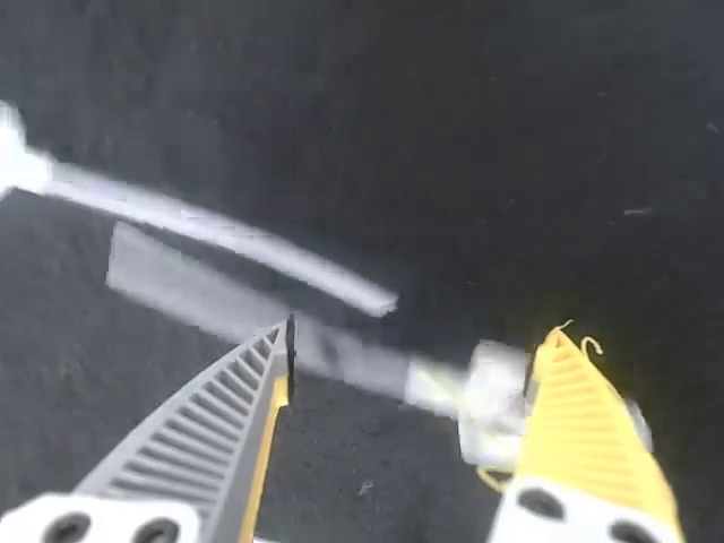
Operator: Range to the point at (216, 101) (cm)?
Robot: 13.9 cm from the camera.
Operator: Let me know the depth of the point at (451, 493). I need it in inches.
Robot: Depth: 5.7 in.
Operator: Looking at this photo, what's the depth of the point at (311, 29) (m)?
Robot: About 0.134 m.
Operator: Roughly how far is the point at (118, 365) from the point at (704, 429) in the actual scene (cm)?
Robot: It's about 16.4 cm.
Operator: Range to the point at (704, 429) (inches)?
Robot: 5.4 in.
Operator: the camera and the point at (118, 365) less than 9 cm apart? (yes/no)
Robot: no
